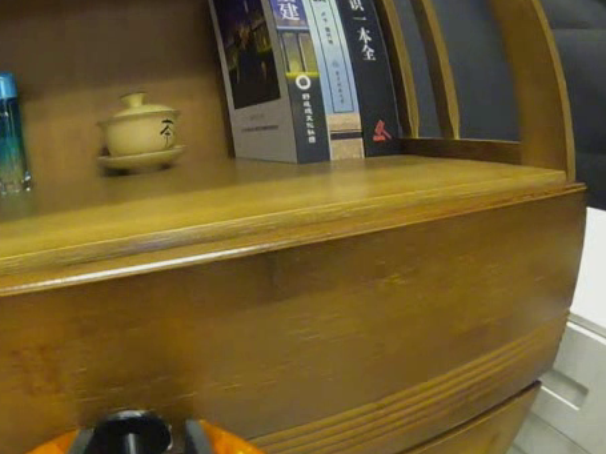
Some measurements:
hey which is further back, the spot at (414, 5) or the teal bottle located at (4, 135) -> the teal bottle located at (4, 135)
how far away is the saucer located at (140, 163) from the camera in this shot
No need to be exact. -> 400 mm
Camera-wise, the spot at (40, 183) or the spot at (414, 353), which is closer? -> the spot at (414, 353)
